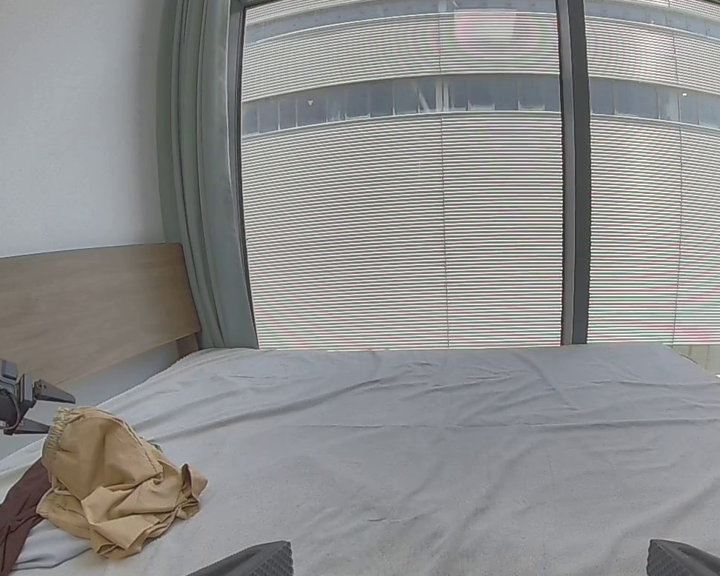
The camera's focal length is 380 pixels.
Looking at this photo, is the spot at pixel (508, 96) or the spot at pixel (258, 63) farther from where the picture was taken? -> That's the spot at pixel (258, 63).
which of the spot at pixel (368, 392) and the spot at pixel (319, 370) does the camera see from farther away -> The spot at pixel (319, 370) is further.
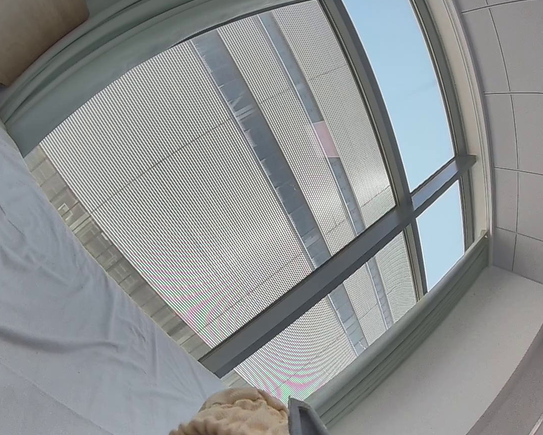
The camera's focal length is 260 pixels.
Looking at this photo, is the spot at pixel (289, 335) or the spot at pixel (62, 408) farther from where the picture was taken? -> That's the spot at pixel (289, 335).
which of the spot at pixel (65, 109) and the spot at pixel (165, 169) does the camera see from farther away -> The spot at pixel (165, 169) is further.
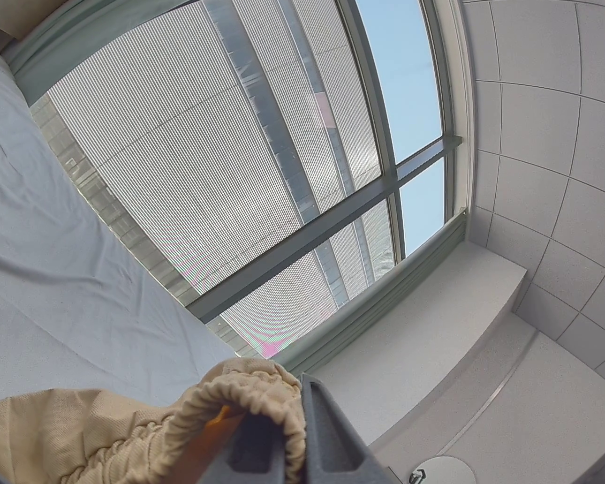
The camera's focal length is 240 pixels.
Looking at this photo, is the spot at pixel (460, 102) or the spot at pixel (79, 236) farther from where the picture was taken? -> That's the spot at pixel (460, 102).
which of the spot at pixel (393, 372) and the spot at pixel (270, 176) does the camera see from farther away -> The spot at pixel (393, 372) is further.
